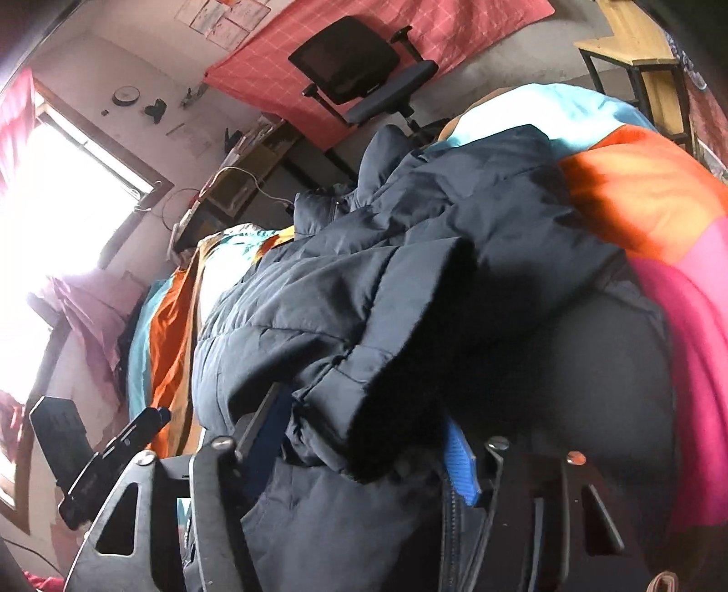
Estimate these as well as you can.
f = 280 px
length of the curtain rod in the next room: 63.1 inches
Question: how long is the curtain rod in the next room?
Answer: 63.1 inches

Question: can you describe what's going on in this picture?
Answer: a gripper is reaching over a dark puffy jacket laid out on a colourful striped cover. behind it there's a room with an office chair, a red patterned cloth, a cluttered shelf and a wooden-topped stool. bright light comes in through a window on the left.

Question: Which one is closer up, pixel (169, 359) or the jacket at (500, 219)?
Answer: The jacket at (500, 219)

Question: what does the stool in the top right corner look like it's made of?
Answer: wood, with dark legs

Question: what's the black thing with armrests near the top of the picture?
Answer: it's an office chair.

